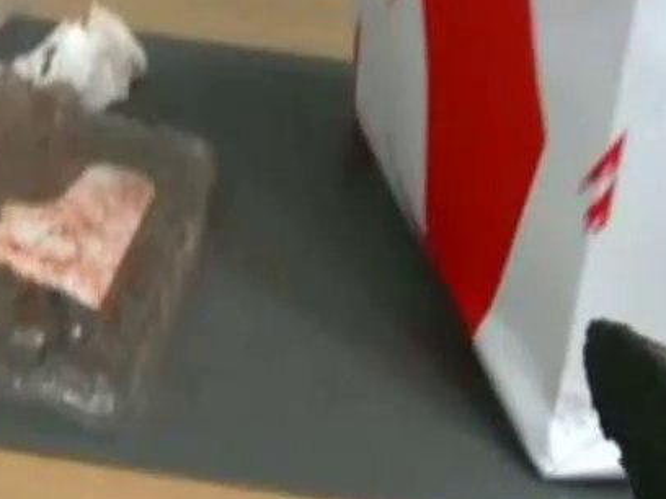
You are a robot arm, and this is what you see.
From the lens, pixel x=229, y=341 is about 0.32 m away.
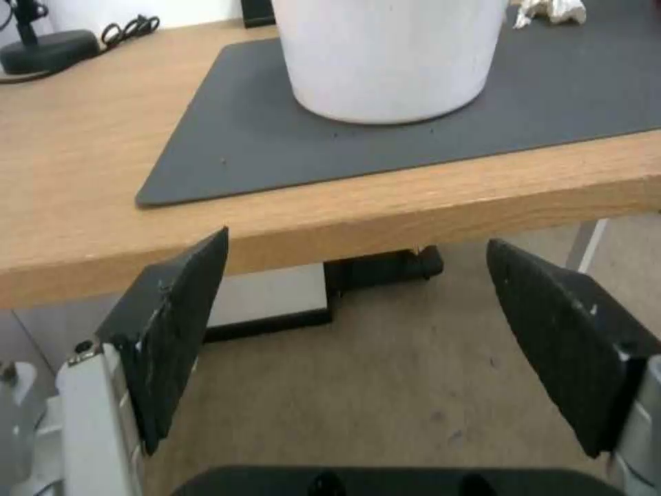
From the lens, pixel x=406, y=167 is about 0.23 m away.
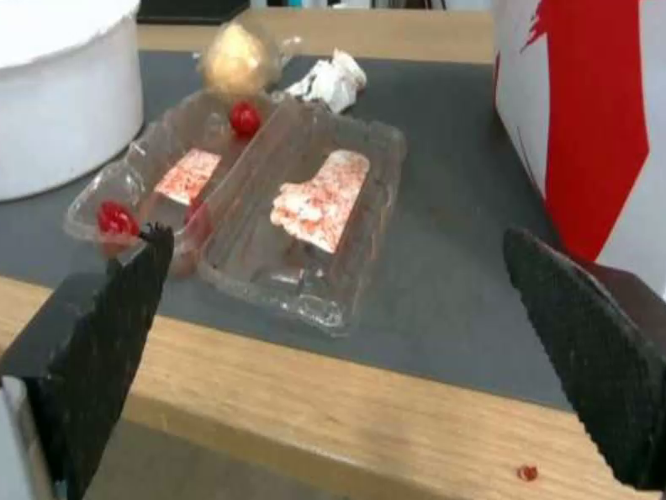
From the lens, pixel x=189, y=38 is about 0.64 m away.
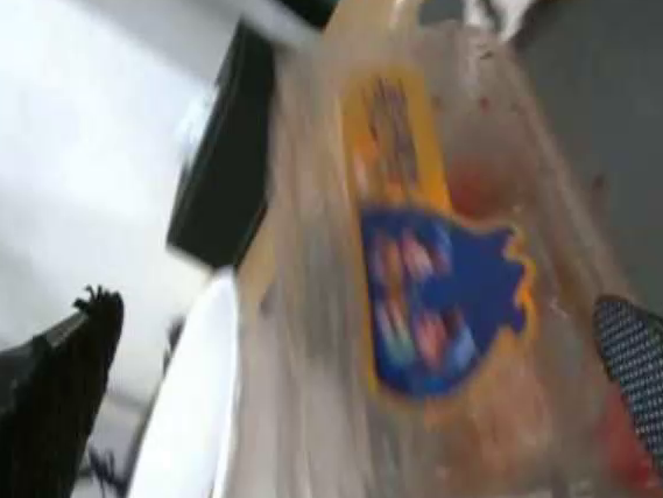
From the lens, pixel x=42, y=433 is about 0.09 m away.
